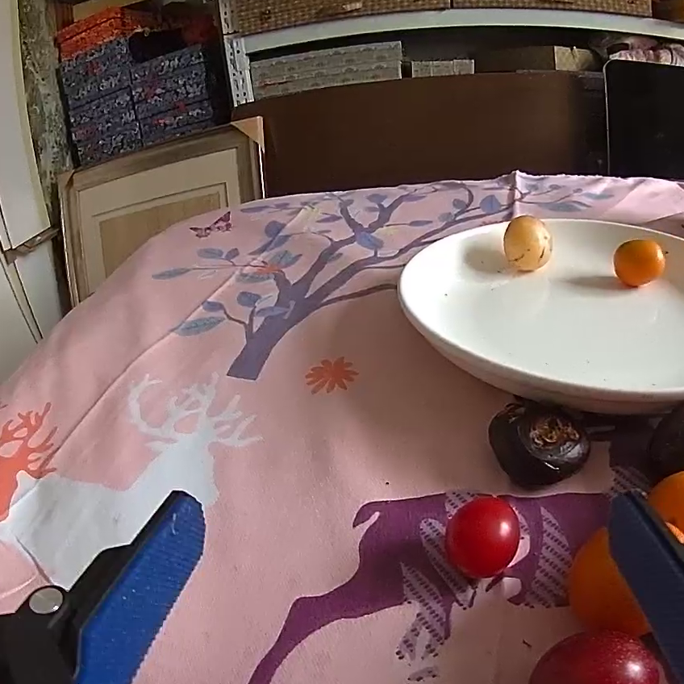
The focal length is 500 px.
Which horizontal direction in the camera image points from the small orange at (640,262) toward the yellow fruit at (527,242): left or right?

left

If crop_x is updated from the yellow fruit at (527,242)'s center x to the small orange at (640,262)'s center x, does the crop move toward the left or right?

right

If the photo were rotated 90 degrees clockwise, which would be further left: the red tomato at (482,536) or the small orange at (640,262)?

the red tomato

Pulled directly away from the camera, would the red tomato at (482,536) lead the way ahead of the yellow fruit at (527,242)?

no

